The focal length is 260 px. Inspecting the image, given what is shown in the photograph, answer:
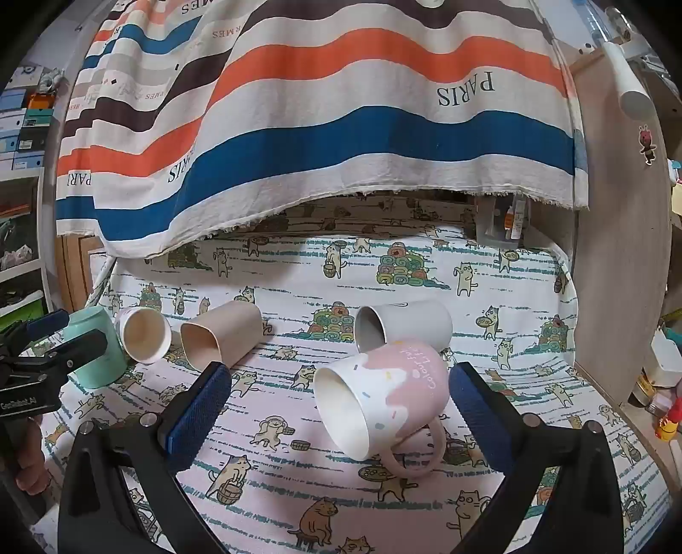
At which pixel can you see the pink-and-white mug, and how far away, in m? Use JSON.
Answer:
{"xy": [383, 400], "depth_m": 0.158}

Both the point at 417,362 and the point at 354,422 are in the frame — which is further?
the point at 354,422

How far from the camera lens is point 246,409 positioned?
234 mm

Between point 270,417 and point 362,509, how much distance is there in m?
0.13

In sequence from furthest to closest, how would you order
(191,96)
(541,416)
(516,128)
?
(191,96)
(516,128)
(541,416)

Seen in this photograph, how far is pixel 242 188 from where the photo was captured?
0.28 m

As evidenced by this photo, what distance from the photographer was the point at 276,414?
9.10 inches

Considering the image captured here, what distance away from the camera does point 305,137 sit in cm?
31.2

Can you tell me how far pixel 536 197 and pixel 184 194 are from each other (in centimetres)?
47.2

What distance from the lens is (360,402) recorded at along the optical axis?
0.499 feet

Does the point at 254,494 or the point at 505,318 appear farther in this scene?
the point at 505,318

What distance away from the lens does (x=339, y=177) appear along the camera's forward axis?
0.32m

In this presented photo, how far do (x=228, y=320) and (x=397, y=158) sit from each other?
289mm

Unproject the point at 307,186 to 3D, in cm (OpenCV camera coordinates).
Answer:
(-4.5, -13.8, 33.7)

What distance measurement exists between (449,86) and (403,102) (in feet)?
0.41

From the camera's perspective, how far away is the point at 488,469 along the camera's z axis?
0.15 meters

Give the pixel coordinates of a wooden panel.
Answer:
(618,255)

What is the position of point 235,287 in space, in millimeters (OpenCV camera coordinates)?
(-179, -1, 419)

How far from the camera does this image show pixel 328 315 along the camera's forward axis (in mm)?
403
